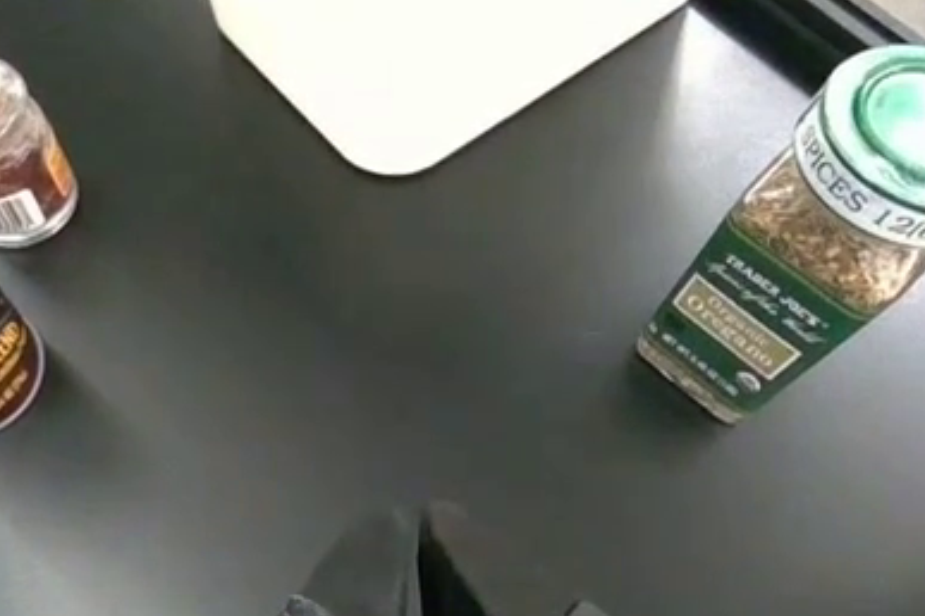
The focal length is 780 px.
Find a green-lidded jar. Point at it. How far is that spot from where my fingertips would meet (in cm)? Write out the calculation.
Where the fingertips would meet: at (427, 540), depth: about 10.9 cm
Green-lidded jar: at (914, 154), depth: about 15.6 cm
Ahead = object depth - fingertip depth = 15.6 - 10.9 = 4.7 cm
Right of the fingertips: about 10.4 cm
Down from the fingertips: about -7.0 cm
Straight-line distance = sqrt(ahead^2 + right^2 + down^2) = sqrt(4.7^2 + 10.4^2 + (-7.0)^2) = 13.4 cm
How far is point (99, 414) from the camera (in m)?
0.250
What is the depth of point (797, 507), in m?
0.238
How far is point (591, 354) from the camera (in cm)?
25.9
